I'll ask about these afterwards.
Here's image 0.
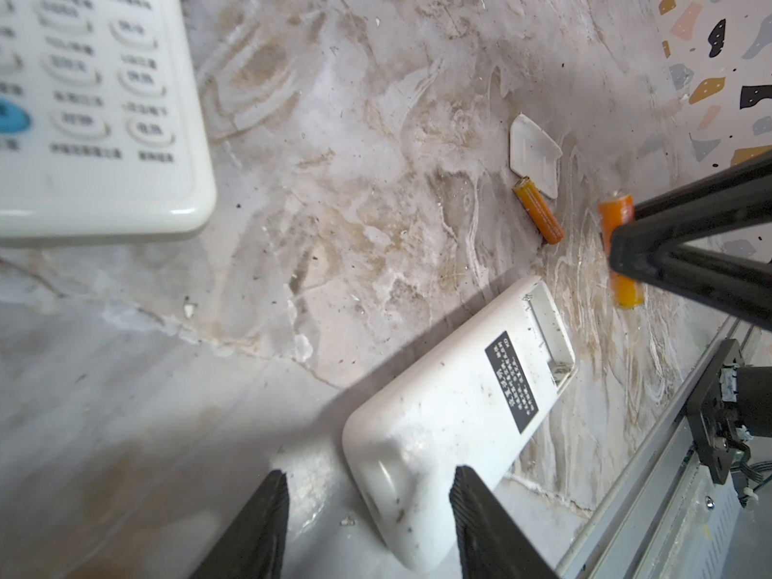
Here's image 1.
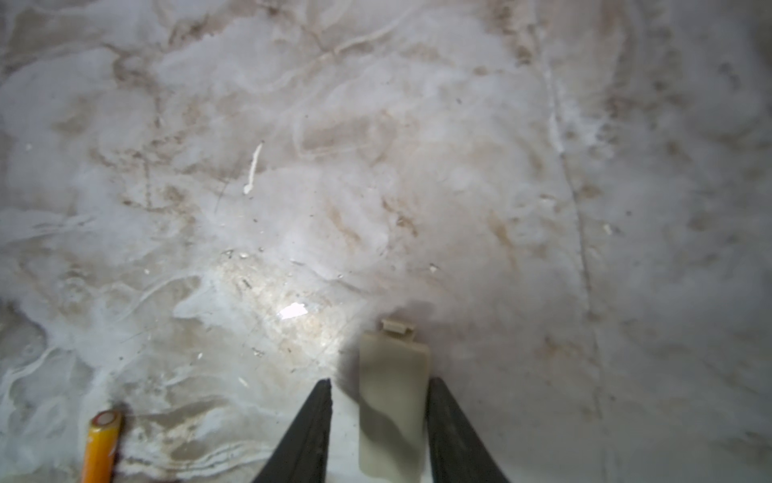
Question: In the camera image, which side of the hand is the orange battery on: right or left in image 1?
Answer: Left

